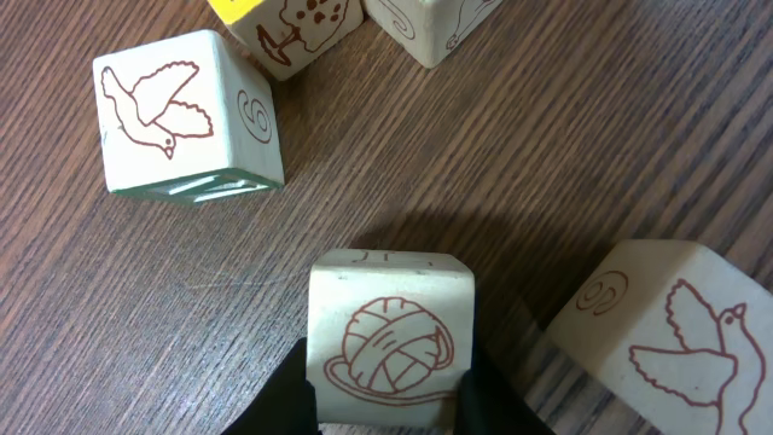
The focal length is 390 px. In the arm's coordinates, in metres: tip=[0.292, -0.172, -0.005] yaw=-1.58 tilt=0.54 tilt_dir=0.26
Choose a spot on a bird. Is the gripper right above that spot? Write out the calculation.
Bird: pixel (720, 352)
Where the gripper would land: (383, 357)
Gap right in the image ≈ 0.061 m
Gap up in the image ≈ 0.011 m
Image right, in the arm's axes = (cos(yaw), sin(yaw)) = (cos(-1.58), sin(-1.58)) = (-0.009, -1.000)
Image up, in the arm's axes = (-sin(yaw), cos(yaw)) = (1.000, -0.009)
Move = gap right · image right + gap up · image up = 0.061 · (-0.009, -1.000) + 0.011 · (1.000, -0.009) = (0.010, -0.061) m
Target = tip + move = (0.292, -0.172) + (0.010, -0.061) = (0.302, -0.233) m
Distance to move = √(0.010² + (-0.061)²) = 0.062 m
Lined up (within 0.02 m)? 0.062 ≥ 0.02, so no
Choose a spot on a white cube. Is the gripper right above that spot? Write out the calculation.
White cube: pixel (184, 97)
Where the gripper would land: (383, 357)
Gap right in the image ≈ -0.039 m
Gap up in the image ≈ 0.058 m
Image right, in the arm's axes = (cos(yaw), sin(yaw)) = (cos(-1.58), sin(-1.58)) = (-0.009, -1.000)
Image up, in the arm's axes = (-sin(yaw), cos(yaw)) = (1.000, -0.009)
Move = gap right · image right + gap up · image up = -0.039 · (-0.009, -1.000) + 0.058 · (1.000, -0.009) = (0.058, 0.038) m
Target = tip + move = (0.292, -0.172) + (0.058, 0.038) = (0.350, -0.134) m
Distance to move = √(0.058² + 0.038²) = 0.069 m
Lined up (within 0.02 m)? 0.069 ≥ 0.02, so no
